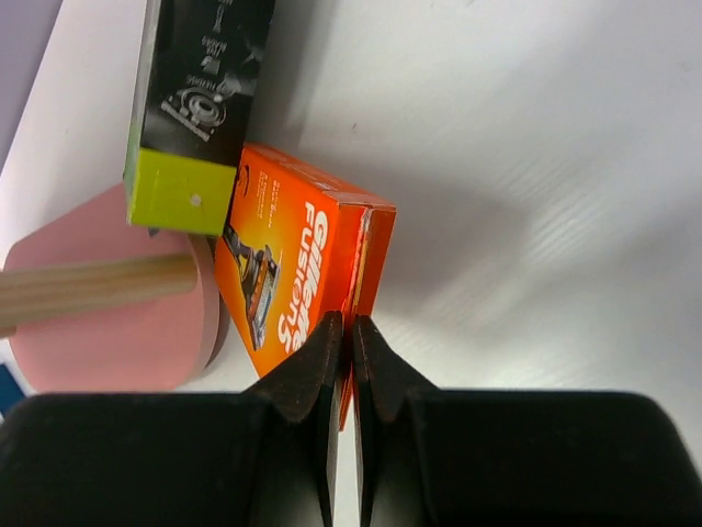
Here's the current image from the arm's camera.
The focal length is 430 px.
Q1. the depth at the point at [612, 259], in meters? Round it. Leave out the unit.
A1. 0.19

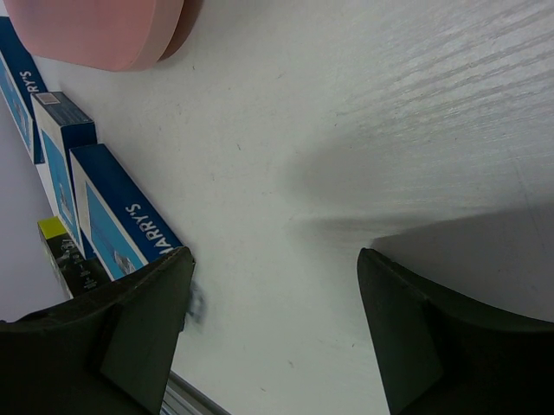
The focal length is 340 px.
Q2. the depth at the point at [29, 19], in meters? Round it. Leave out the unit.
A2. 0.33

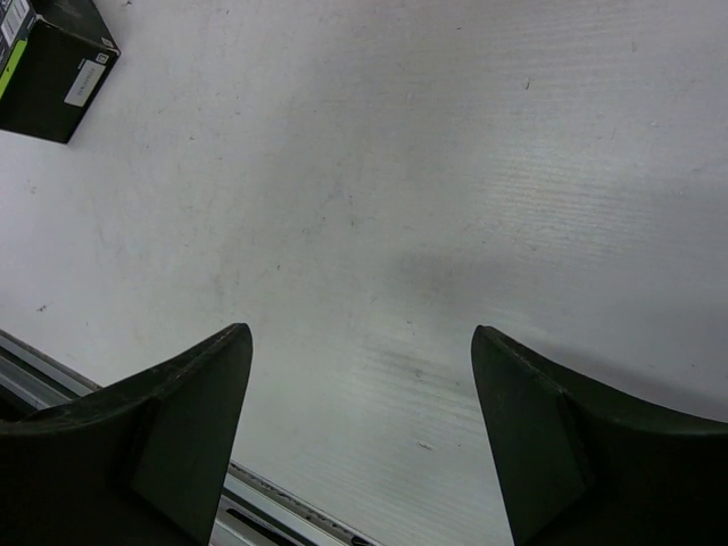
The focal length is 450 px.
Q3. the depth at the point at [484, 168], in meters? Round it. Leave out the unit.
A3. 0.19

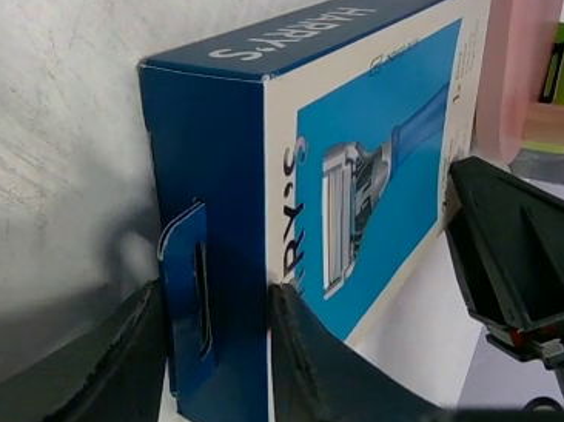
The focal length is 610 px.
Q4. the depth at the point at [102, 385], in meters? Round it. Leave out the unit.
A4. 0.08

